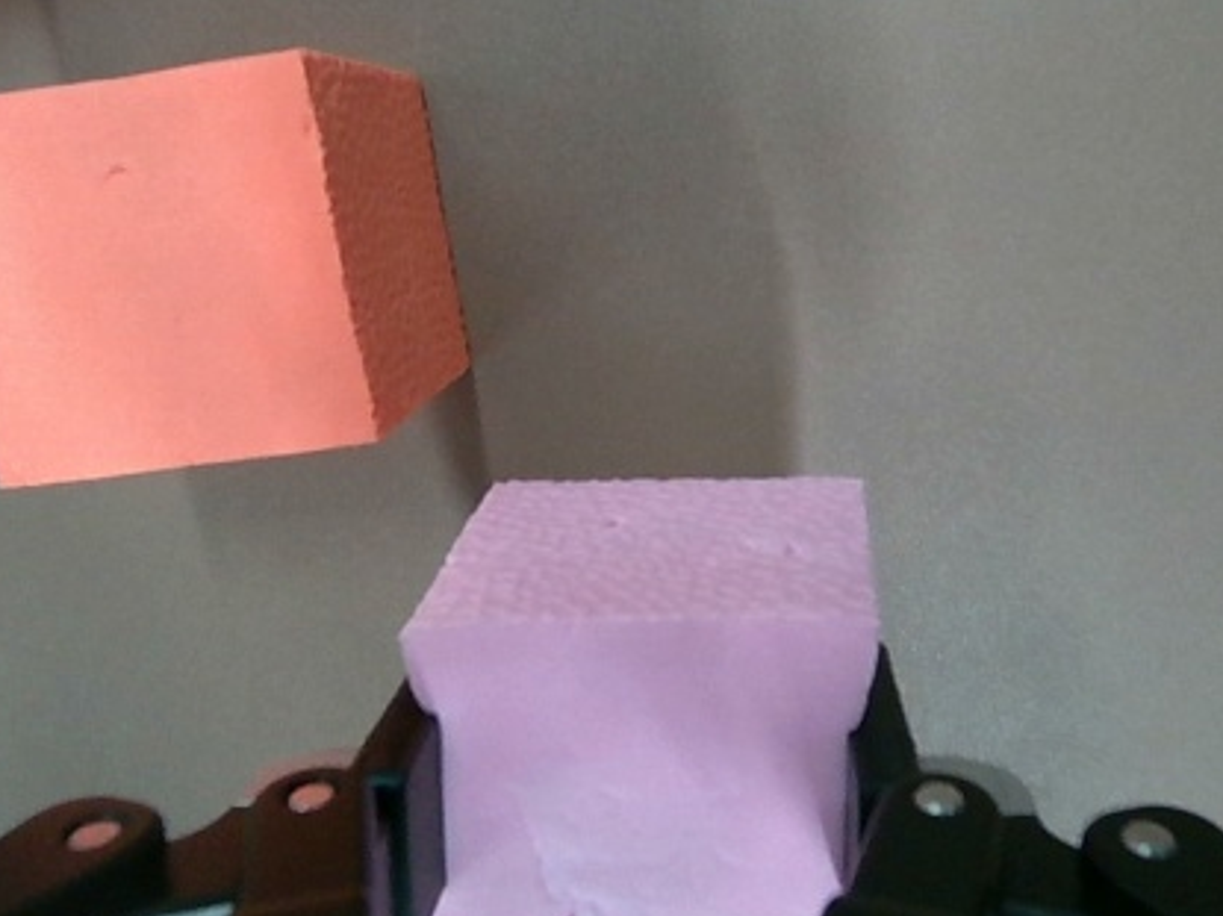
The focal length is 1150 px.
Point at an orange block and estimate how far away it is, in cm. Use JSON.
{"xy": [187, 298], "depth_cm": 17.2}
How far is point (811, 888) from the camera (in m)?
0.13
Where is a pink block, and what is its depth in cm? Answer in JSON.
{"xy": [643, 622], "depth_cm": 12.9}
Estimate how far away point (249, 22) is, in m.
0.22
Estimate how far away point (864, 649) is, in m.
0.13
